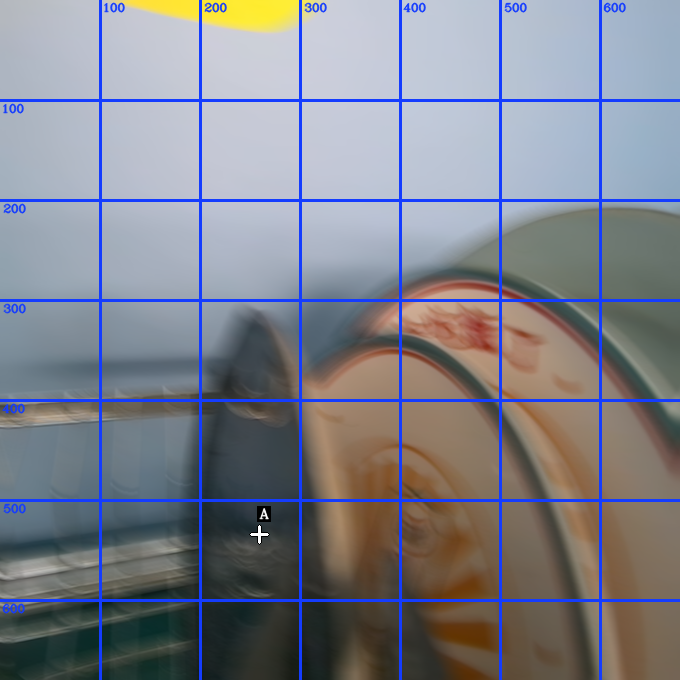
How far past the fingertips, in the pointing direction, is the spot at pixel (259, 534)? Around 27 millimeters.
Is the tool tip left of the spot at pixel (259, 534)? No.
